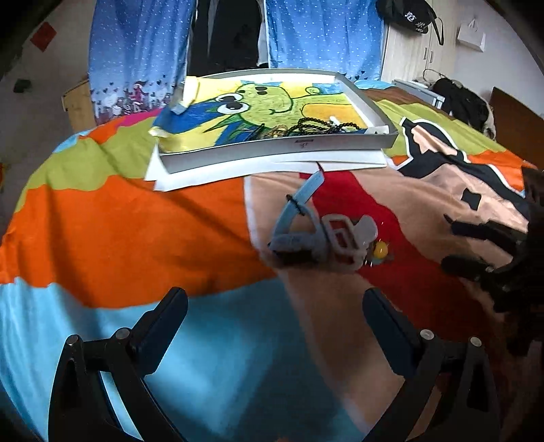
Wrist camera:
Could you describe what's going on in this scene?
A bed or similar surface is covered with a brightly coloured, boldly patterned cloth, and a small cluster of objects sits in the middle of it. Behind them is a shallow grey tray with a cartoon design inside and some dark cord-like items. Black gripper fingers reach in from the bottom, and another dark mechanical gripper is visible at the right.
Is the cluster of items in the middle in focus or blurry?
Reasonably in focus
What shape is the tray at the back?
Rectangular with rounded corners
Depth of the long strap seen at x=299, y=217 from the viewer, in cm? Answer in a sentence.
The distance from the camera to the long strap seen at x=299, y=217 is 23.2 cm.
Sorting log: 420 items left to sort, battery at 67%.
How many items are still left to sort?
There are 420 items left to sort.
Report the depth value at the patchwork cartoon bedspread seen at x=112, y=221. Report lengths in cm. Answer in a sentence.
The patchwork cartoon bedspread seen at x=112, y=221 lies at roughly 19.3 cm from the camera.
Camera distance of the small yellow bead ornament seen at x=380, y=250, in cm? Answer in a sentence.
Judging by eye, the small yellow bead ornament seen at x=380, y=250 is 19.7 cm from the camera.
